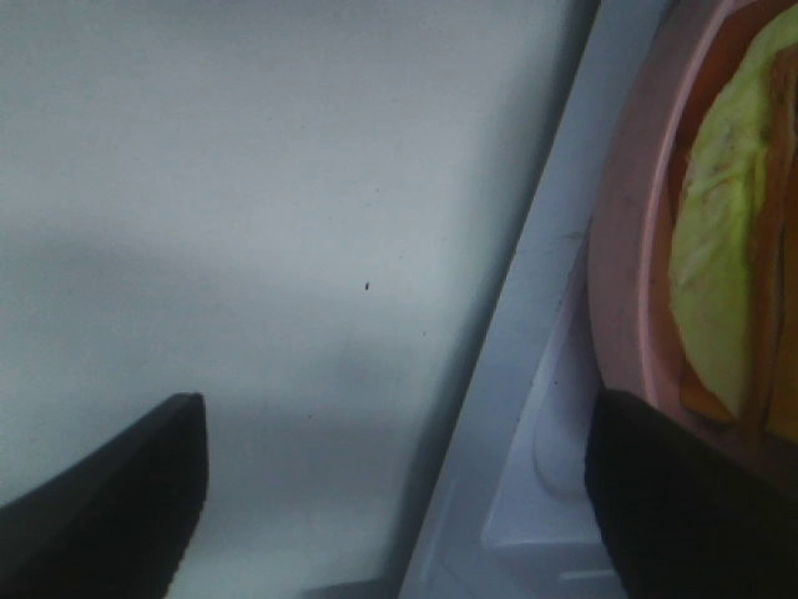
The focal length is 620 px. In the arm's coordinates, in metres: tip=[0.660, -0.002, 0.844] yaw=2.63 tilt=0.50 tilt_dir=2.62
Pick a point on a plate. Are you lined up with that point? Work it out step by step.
Plate: pixel (630, 250)
Spot straight below the gripper: (252, 281)
Error right in the picture ≈ 0.091 m
Error up in the picture ≈ 0.016 m
Picture right, in the arm's axes = (cos(yaw), sin(yaw)) = (cos(2.63), sin(2.63)) = (-0.872, 0.490)
Picture up, in the arm's axes = (-sin(yaw), cos(yaw)) = (-0.490, -0.872)
Move = error right × picture right + error up × picture up = 0.091 × (-0.872, 0.490) + 0.016 × (-0.490, -0.872) = (-0.087, 0.031) m
Target = tip + move = (0.660, -0.002) + (-0.087, 0.031) = (0.573, 0.029) m
Length of the move = √((-0.087)² + 0.031²) = 0.092 m
Lined up (within 0.02 m)? 0.092 ≥ 0.02, so no
